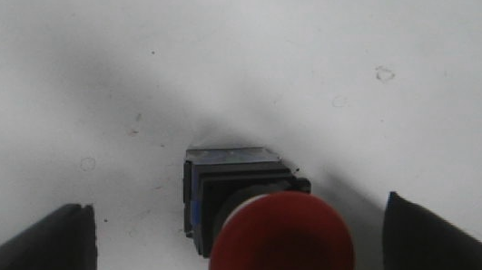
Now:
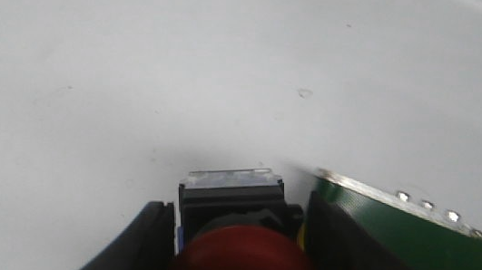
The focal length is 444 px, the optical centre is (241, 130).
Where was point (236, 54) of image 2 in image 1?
out of view
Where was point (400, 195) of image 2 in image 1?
hidden
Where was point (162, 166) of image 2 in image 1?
[147, 143]
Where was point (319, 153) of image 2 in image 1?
[380, 167]
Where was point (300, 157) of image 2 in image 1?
[352, 167]
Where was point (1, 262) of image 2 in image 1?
out of view
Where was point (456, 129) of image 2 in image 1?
out of view
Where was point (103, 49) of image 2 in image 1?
out of view
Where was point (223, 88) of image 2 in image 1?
[272, 38]
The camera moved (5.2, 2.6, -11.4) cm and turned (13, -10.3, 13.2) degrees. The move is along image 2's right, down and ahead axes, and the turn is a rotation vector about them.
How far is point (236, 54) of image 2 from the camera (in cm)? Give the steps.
Same point in image 1: out of view, so can't triangulate
Depth by eye ≈ 29.5 cm
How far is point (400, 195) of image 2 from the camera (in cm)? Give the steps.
Same point in image 1: hidden, so can't triangulate
Depth by eye ≈ 29.4 cm
